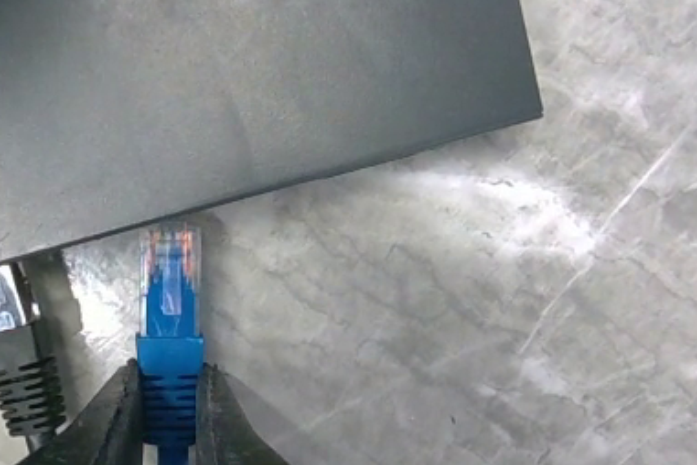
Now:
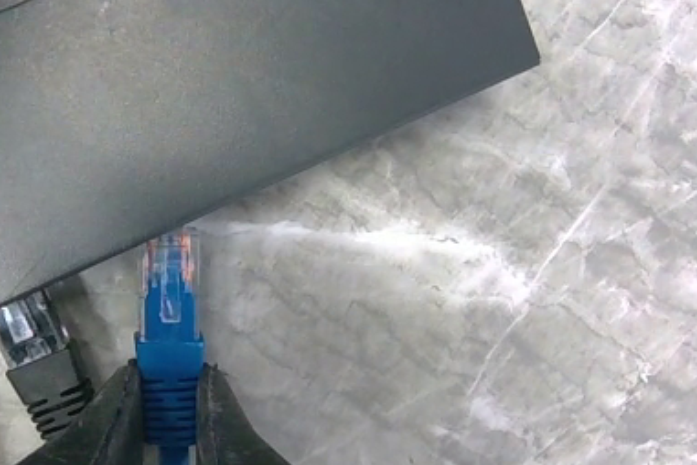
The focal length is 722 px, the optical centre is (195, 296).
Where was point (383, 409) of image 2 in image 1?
[423, 362]
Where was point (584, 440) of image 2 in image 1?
[655, 413]
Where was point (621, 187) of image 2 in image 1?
out of view
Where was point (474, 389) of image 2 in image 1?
[527, 347]
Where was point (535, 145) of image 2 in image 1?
[605, 80]
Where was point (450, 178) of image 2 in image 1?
hidden
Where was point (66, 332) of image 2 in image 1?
moved
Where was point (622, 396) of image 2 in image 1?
out of view
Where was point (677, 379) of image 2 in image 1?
out of view
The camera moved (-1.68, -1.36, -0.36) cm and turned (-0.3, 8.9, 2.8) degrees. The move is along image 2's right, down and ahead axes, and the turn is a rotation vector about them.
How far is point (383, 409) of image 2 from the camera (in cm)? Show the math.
Match in image 1: (423, 362)
Lens distortion: small
Without the rotation = (423, 362) rotated by (0.3, -8.9, -2.8) degrees = (307, 348)
Parallax in x = 307 - 383 = -76 px
Pixels from centre = 307 - 195 = 112 px
Depth = (focal length * move right - pixels from centre * move ahead) / parallax = (722 * (-1.68) - 112 * (-0.36)) / (-76) = (-1212.96 - (-40.32)) / (-76) = -1172.64 / (-76) = 15.4 cm
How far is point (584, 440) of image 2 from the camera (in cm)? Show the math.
Match in image 1: (655, 413)
Lens distortion: small
Without the rotation = (655, 413) rotated by (0.3, -8.9, -2.8) degrees = (515, 382)
Parallax in x = 515 - 584 = -69 px
Pixels from centre = 515 - 195 = 320 px
Depth = (focal length * move right - pixels from centre * move ahead) / parallax = (722 * (-1.68) - 320 * (-0.36)) / (-69) = (-1212.96 - (-115.2)) / (-69) = -1097.76 / (-69) = 15.9 cm
